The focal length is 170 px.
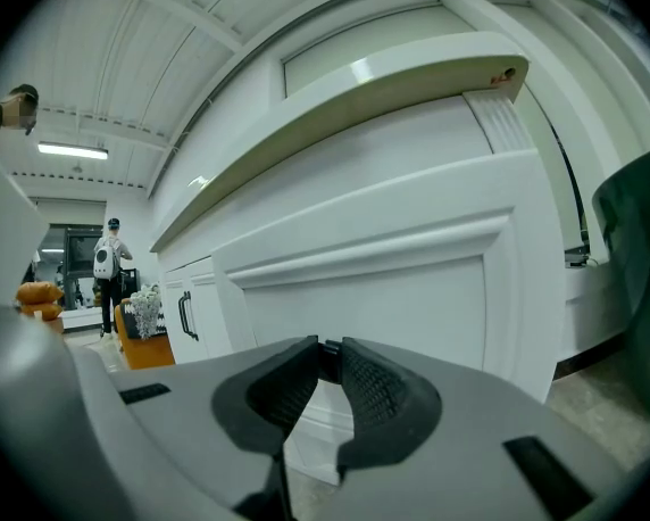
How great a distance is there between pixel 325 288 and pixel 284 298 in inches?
1.53

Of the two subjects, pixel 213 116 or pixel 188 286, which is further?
pixel 213 116

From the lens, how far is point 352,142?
0.497ft

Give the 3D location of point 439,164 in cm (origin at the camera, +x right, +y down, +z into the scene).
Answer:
(9.7, -8.2, 11.6)

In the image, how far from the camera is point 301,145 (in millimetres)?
176

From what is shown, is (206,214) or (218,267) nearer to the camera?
(218,267)

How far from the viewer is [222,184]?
0.749ft

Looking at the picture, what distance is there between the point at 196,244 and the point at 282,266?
1.037ft

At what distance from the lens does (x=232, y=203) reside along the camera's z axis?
0.816 feet

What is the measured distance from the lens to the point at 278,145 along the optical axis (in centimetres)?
17.2

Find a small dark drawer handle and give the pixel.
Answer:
(327, 350)

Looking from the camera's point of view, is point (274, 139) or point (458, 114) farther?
point (274, 139)

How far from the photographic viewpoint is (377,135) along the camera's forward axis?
139 millimetres

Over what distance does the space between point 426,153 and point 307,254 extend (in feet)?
0.444

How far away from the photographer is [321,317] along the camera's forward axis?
0.419 feet

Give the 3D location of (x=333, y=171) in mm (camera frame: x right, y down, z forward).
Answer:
(8, -92, 164)

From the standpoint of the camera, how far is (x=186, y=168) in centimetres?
156.9

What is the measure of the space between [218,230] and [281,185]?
15.5cm
